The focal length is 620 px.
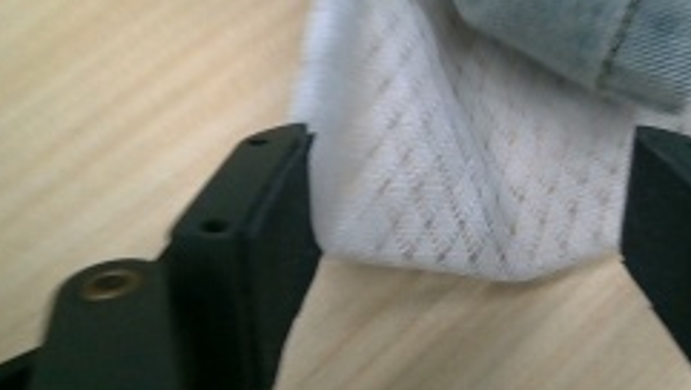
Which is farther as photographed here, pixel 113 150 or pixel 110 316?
pixel 113 150

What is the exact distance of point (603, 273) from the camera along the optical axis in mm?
134

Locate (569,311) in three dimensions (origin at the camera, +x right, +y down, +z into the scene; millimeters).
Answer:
(49, 26, 133)

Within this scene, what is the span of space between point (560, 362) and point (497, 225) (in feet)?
0.106

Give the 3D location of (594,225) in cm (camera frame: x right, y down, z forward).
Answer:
(5.5, 0.7, 13.1)

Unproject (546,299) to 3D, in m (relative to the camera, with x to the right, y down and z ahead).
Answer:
(0.045, 0.023, 0.135)

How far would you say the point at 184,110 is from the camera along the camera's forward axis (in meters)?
0.164

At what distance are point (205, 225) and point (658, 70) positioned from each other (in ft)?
0.294

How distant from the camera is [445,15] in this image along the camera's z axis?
15.0 centimetres

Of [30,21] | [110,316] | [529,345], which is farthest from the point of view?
[30,21]

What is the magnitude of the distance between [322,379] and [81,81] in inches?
3.91

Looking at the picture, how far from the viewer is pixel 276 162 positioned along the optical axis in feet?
0.296

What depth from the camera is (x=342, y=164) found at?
12.0cm

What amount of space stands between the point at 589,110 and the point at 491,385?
68mm

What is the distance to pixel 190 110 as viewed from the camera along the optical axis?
16.3cm

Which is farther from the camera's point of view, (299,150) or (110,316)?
(299,150)

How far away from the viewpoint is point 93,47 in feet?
0.568

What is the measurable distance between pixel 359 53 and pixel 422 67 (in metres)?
0.015

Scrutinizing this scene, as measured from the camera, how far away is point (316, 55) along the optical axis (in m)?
0.118

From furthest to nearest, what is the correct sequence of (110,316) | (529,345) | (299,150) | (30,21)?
(30,21) → (529,345) → (299,150) → (110,316)

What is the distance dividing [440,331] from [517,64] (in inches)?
2.64

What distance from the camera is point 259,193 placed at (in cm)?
8.2

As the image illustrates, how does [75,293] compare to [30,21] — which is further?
[30,21]
